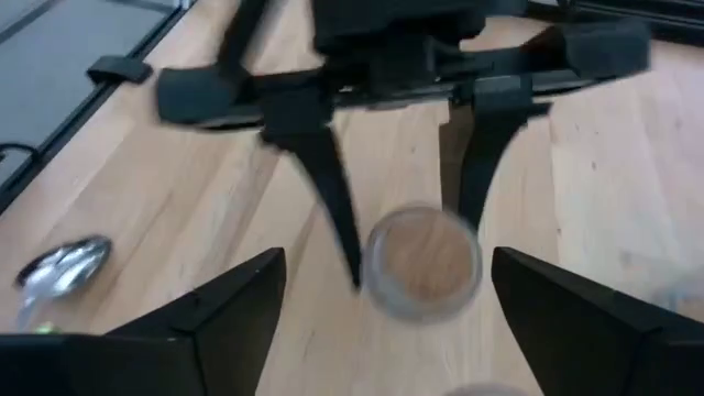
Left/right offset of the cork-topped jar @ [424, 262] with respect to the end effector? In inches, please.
right: 0.5 in
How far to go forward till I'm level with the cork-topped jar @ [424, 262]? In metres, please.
approx. 0.006 m
